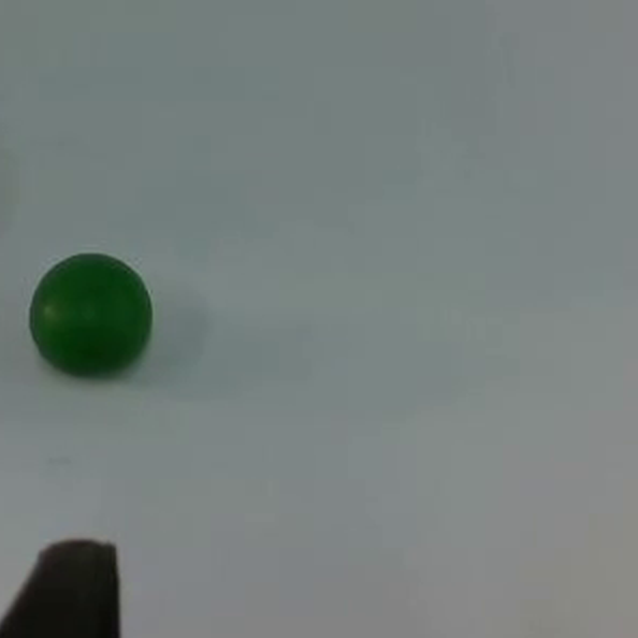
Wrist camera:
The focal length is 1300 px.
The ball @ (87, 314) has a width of 0.043 m.
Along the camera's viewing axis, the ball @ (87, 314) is 0.456 m out.
